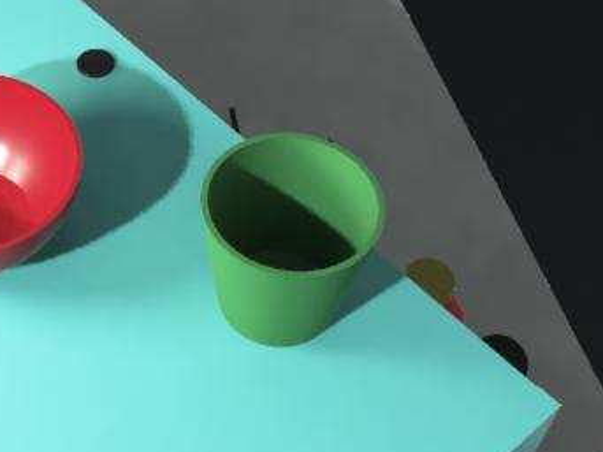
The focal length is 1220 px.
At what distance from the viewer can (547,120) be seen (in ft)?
6.541

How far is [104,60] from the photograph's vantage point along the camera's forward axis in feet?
2.238

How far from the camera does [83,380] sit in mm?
558

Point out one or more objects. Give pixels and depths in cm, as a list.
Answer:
- coin (95, 64): 68.0 cm
- cup (287, 229): 60.2 cm

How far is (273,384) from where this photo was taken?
56.9 cm

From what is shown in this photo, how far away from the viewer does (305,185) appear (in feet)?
1.908
